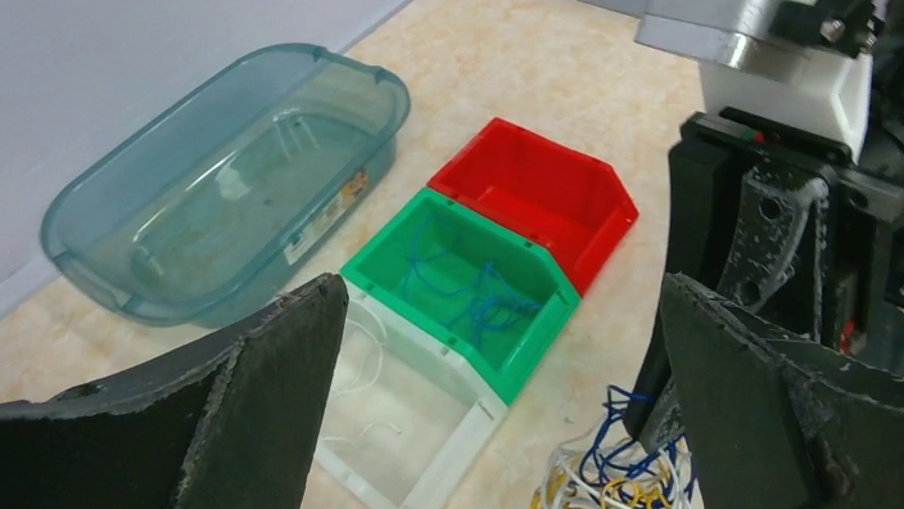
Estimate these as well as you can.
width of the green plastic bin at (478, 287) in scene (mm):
117
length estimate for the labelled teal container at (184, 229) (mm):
370
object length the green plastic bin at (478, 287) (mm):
184
